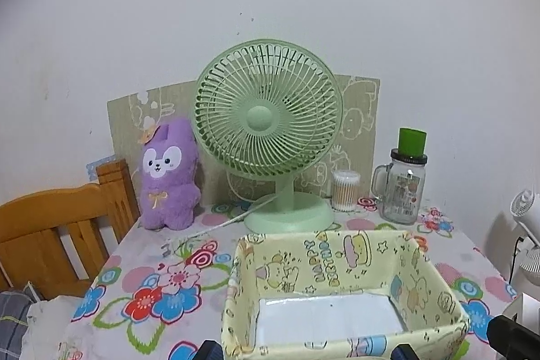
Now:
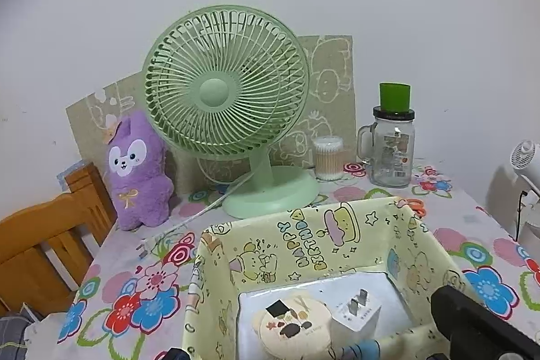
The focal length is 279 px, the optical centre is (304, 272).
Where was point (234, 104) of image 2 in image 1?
[275, 131]
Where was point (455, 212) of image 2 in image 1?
[453, 250]
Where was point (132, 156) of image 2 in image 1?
[167, 160]
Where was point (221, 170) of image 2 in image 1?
[244, 189]
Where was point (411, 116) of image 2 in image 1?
[424, 161]
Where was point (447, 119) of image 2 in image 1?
[456, 165]
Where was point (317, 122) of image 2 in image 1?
[339, 156]
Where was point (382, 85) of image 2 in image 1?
[402, 130]
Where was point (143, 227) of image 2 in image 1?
[167, 229]
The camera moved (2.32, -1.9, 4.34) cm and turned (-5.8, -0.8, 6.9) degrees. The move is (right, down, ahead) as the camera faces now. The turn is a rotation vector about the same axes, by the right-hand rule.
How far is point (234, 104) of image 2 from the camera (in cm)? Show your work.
Same point in image 1: (275, 131)
Lens distortion: too large to triangulate
Depth ~ 27.3 cm
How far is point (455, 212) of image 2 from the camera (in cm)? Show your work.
Same point in image 1: (453, 250)
Lens distortion: too large to triangulate
Depth ~ 40.5 cm
